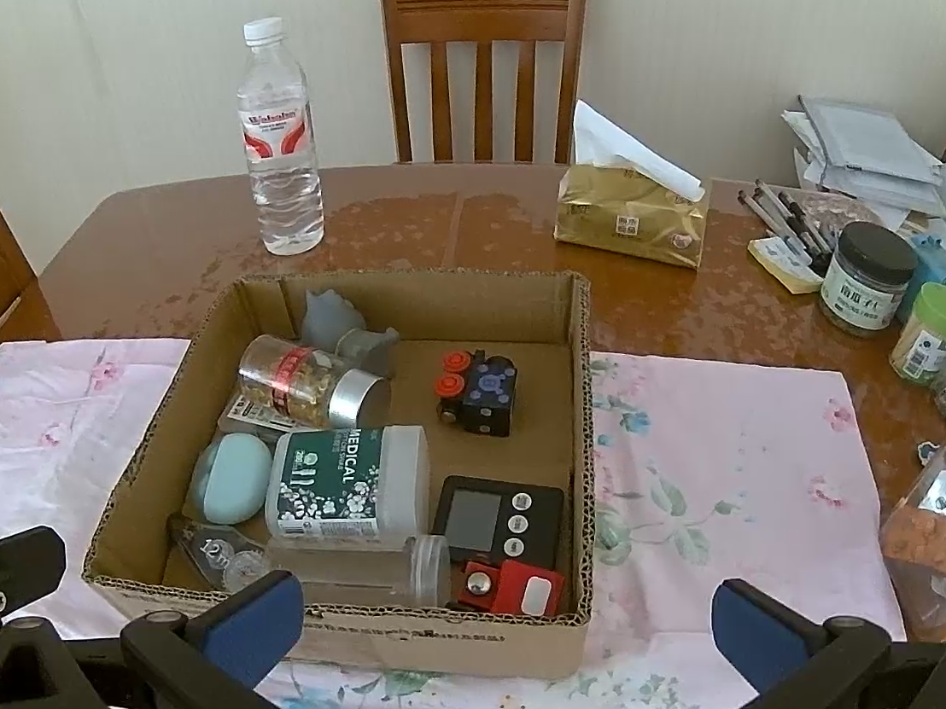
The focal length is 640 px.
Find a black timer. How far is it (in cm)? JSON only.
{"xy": [490, 520], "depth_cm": 34.7}
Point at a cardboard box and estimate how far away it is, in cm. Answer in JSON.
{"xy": [528, 316], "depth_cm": 44.1}
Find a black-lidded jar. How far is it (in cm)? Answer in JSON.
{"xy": [870, 273], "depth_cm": 44.4}
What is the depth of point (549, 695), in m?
0.311
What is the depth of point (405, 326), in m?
0.450
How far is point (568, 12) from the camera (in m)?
0.998
